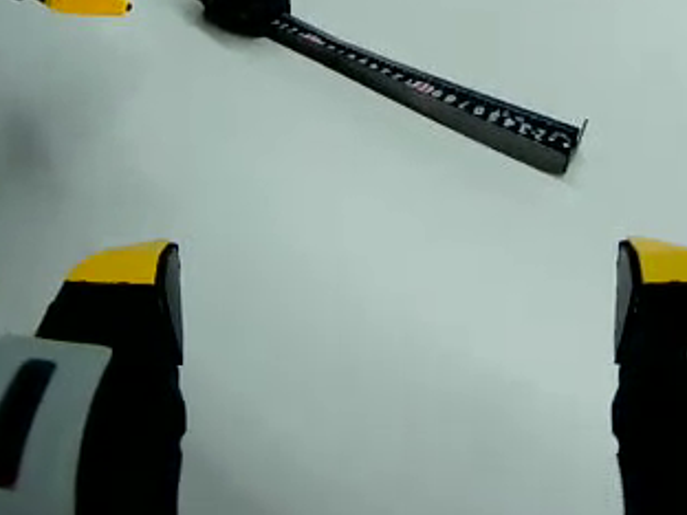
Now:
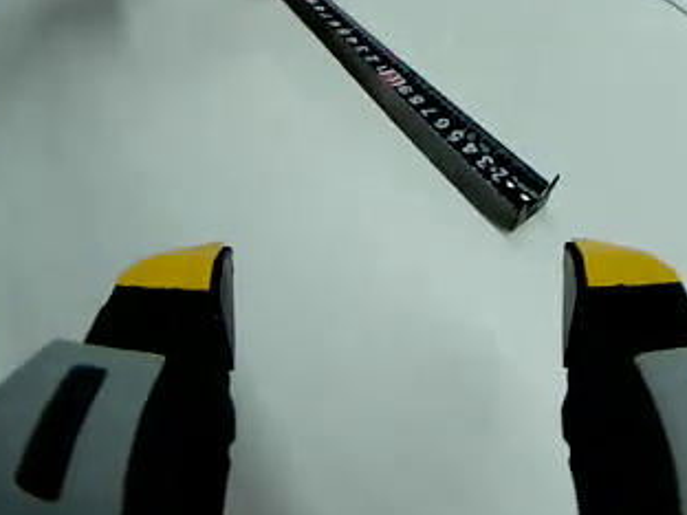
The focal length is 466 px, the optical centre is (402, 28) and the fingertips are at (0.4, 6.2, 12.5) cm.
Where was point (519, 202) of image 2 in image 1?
[563, 149]
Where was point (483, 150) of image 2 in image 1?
[519, 121]
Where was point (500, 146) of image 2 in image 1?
[532, 113]
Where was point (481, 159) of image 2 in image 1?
[521, 128]
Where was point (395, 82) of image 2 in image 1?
[426, 90]
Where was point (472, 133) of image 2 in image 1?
[505, 110]
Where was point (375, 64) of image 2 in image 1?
[402, 80]
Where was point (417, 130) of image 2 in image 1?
[461, 122]
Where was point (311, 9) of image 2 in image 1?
[324, 50]
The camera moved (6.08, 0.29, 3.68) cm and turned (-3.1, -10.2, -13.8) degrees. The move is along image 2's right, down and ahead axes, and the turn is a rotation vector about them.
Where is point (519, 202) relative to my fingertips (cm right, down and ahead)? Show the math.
Same point in image 1: (563, 149)
Lens distortion: significant, but it mostly cancels in the depth
With the camera's turn undone = (563, 149) rotated by (3.1, 10.2, 13.8) degrees = (625, 178)
Shift in x = 625 − 519 = 106 px
Pixels from centre = 625 − 402 = 223 px
Depth = (focal length × move right − pixels from centre × move ahead) ÷ shift = (466 × 6.08 − 223 × 3.68) ÷ 106 = (2833.28 − 820.64) ÷ 106 = 2012.64 ÷ 106 = 19.0 cm
Right of the camera ≈ 5.1 cm
Down from the camera ≈ 7.7 cm
From the fingertips = (right, down, depth) − fingertips = (5.1, 7.7, 19.0) − (0.4, 6.2, 12.5) = (4.7, 1.5, 6.5) cm
Is that point where the fingertips would close? no
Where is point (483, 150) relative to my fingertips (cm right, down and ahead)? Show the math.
Same point in image 1: (519, 121)
Lens distortion: small
With the camera's turn undone = (519, 121) rotated by (3.1, 10.2, 13.8) degrees = (585, 136)
Shift in x = 585 − 483 = 102 px
Pixels from centre = 585 − 402 = 183 px
Depth = (focal length × move right − pixels from centre × move ahead) ÷ shift = (466 × 6.08 − 183 × 3.68) ÷ 102 = (2833.28 − 673.44) ÷ 102 = 2159.84 ÷ 102 = 21.2 cm
Right of the camera ≈ 3.8 cm
Down from the camera ≈ 5.8 cm
From the fingertips = (right, down, depth) − fingertips = (3.8, 5.8, 21.2) − (0.4, 6.2, 12.5) = (3.4, -0.4, 8.7) cm
Is that point where the fingertips would close? no
